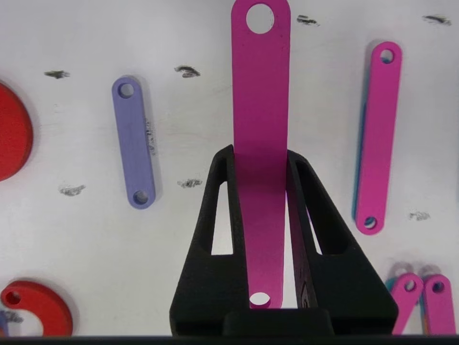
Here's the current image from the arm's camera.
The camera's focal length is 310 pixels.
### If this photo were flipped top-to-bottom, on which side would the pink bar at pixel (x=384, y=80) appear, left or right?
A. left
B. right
B

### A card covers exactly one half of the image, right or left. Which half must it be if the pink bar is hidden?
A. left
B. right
B

